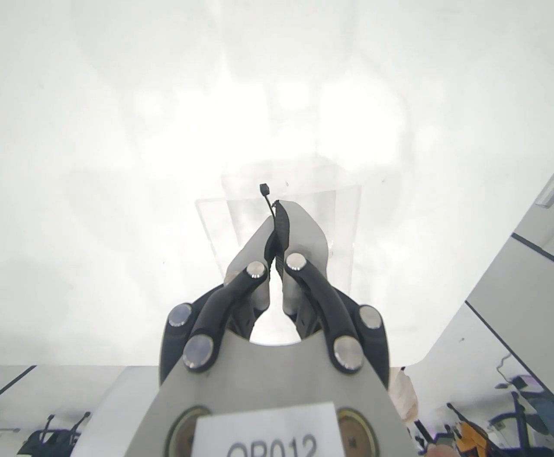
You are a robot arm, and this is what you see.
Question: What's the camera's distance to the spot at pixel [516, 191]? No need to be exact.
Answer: Close to 15 centimetres.

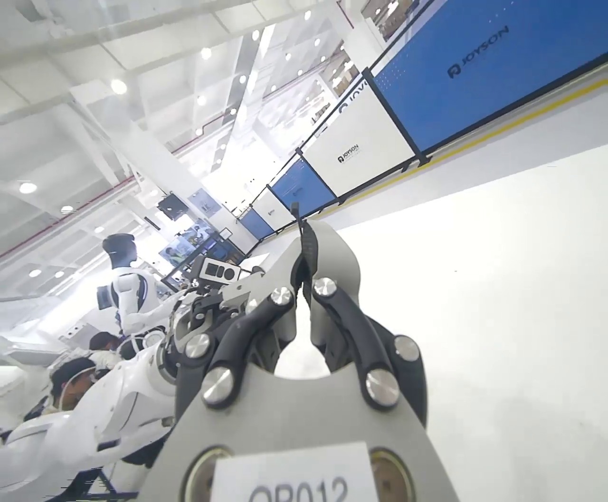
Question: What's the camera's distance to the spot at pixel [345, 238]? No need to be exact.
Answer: Close to 67 centimetres.

